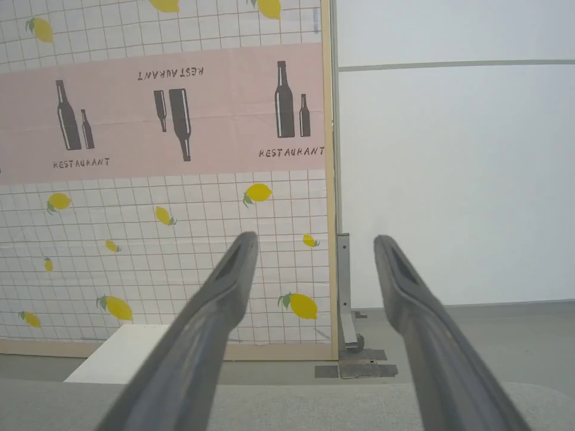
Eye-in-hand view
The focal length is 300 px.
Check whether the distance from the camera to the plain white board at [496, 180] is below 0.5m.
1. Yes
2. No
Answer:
2
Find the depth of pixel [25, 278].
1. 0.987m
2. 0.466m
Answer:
1
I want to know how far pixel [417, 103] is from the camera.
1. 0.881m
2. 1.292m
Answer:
1
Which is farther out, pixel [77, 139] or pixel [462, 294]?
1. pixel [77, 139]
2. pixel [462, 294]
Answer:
2
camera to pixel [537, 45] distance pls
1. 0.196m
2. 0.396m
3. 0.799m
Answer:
3
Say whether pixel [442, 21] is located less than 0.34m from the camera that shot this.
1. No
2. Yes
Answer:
1
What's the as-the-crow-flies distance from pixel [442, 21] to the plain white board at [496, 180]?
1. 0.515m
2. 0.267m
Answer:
1
